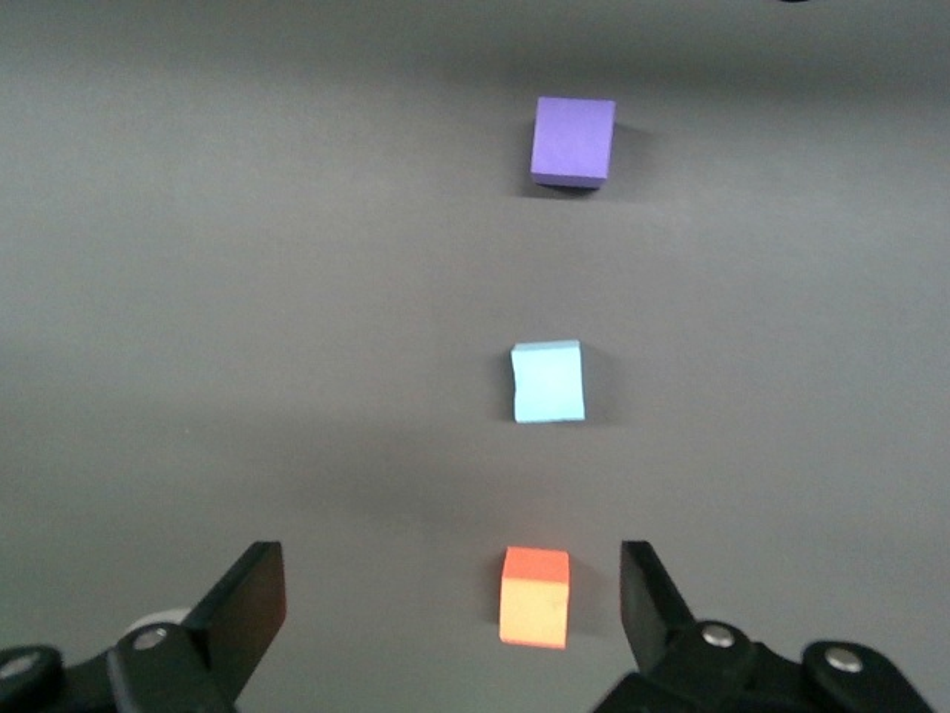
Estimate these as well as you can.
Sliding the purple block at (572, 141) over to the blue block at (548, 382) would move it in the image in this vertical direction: down.
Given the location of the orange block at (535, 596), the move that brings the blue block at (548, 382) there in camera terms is 1.0 cm to the left, 19.9 cm down and 1.3 cm forward.
